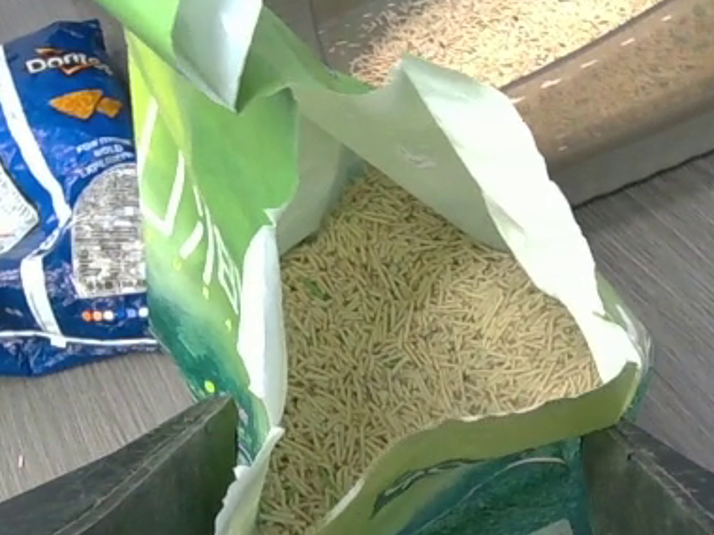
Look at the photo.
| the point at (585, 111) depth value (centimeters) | 32.7 |
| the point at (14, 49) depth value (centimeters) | 56.0 |
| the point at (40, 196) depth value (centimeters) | 49.6 |
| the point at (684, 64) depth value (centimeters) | 32.1 |
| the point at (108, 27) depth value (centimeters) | 63.9 |
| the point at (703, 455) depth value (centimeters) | 30.5 |
